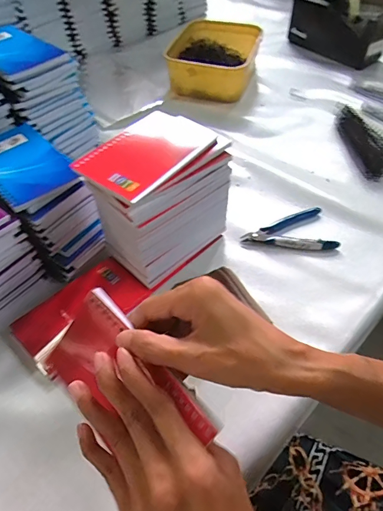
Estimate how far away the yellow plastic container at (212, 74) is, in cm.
74.7
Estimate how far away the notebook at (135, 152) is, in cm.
38.2
